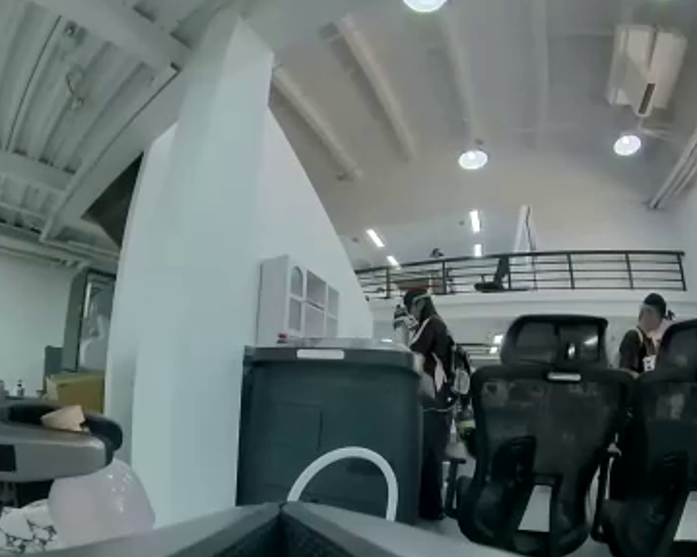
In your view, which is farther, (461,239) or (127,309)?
(461,239)

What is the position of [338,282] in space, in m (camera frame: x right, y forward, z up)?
(-0.108, 3.434, -0.041)

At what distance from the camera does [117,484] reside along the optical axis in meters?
0.120

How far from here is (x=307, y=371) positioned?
768 millimetres

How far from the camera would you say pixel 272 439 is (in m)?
0.717

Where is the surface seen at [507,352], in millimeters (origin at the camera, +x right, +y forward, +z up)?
(488, 846, -198)

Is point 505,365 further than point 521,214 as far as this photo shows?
No

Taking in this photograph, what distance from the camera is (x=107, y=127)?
57.25 inches

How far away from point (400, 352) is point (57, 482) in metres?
0.708

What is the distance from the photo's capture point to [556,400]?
0.745 m

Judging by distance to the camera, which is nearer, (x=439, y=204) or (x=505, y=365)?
(x=505, y=365)

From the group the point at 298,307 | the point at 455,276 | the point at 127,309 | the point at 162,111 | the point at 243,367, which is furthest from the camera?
the point at 455,276

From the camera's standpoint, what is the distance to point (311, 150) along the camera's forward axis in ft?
19.450

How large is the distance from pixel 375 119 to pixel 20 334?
21.237 feet

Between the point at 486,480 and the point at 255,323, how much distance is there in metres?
1.786

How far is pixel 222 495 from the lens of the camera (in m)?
0.593

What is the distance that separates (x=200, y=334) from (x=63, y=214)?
2.746 meters

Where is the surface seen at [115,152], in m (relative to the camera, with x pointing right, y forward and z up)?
(-1.433, 1.552, 0.928)

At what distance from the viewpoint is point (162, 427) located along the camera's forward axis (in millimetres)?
519

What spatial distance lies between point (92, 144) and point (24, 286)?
2421 millimetres

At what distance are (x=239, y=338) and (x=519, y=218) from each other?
21.691 ft

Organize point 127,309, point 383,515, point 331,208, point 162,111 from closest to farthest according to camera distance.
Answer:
point 383,515 < point 127,309 < point 162,111 < point 331,208

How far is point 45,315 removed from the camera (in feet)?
8.008
